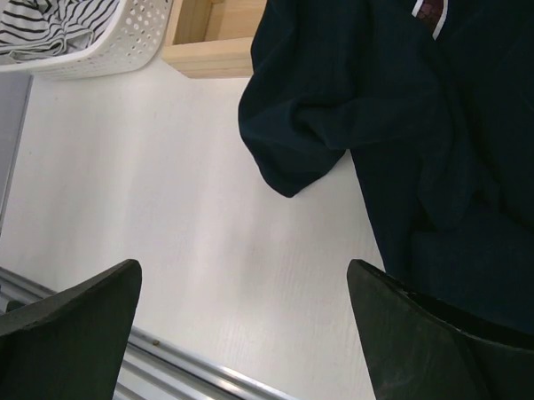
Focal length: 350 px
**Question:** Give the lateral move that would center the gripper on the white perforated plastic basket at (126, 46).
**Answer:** left by 0.151 metres

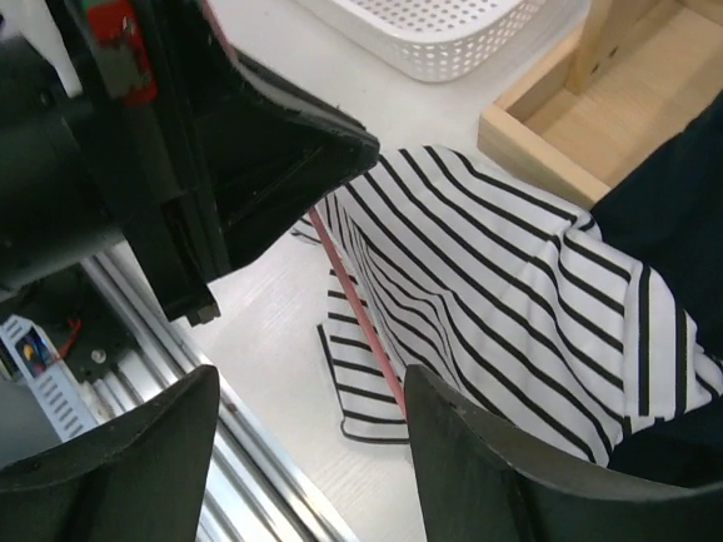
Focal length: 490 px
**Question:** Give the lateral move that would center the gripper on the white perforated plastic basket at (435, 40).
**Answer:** right by 0.098 metres

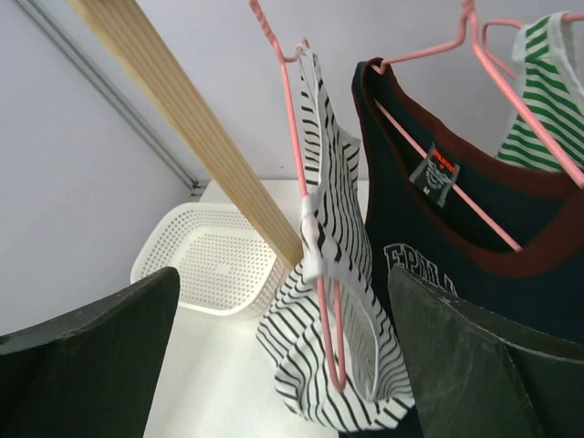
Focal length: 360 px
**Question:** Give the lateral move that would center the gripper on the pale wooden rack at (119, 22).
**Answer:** left by 0.142 metres

